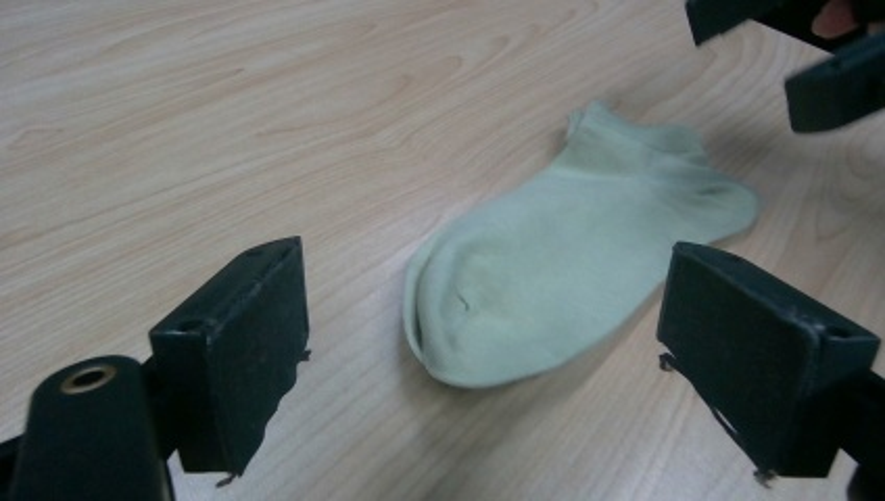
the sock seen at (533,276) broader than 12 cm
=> no
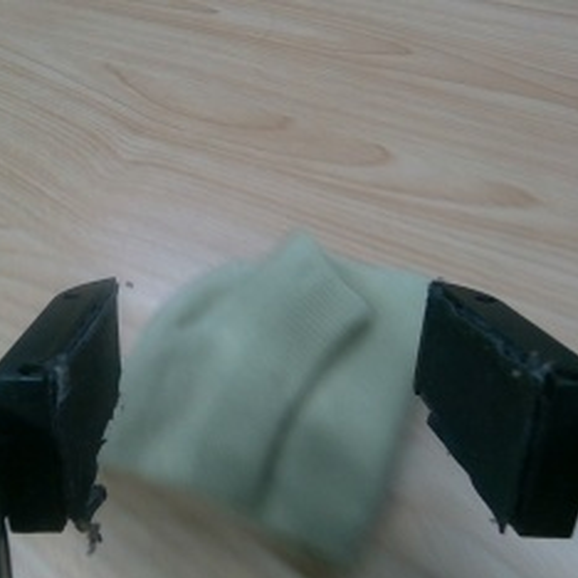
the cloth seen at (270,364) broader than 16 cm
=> no
